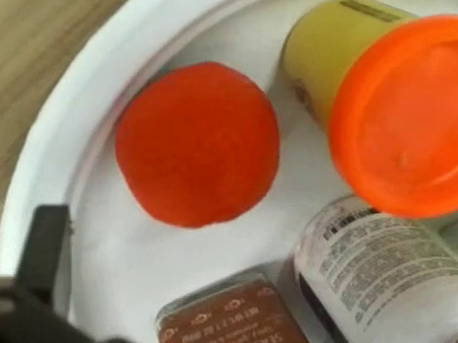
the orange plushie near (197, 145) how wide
I'd estimate 4.6cm.
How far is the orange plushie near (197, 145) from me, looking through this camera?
The depth is 19.9cm.
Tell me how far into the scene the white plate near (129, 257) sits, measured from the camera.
The white plate near (129, 257) sits about 24.1cm away.
